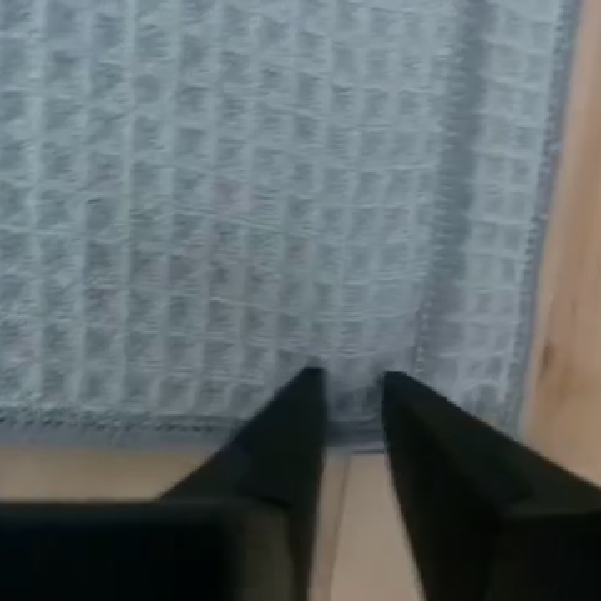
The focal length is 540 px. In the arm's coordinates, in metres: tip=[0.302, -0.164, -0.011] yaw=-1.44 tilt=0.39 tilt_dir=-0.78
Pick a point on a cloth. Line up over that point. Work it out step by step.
Cloth: at (151, 199)
Where the gripper would land: (354, 400)
Offset right in the image: about -0.038 m
Offset up in the image: about 0.038 m
Image right, in the arm's axes = (cos(yaw), sin(yaw)) = (cos(-1.44), sin(-1.44)) = (0.130, -0.991)
Image up, in the arm's axes = (-sin(yaw), cos(yaw)) = (0.991, 0.130)
Move = offset right * image right + offset up * image up = -0.038 * (0.130, -0.991) + 0.038 * (0.991, 0.130) = (0.033, 0.043) m
Target = tip + move = (0.302, -0.164) + (0.033, 0.043) = (0.335, -0.121) m
Distance to move = sqrt(0.033^2 + 0.043^2) = 0.054 m
Lined up before moving (within 0.02 m)? 0.054 >= 0.02, so no
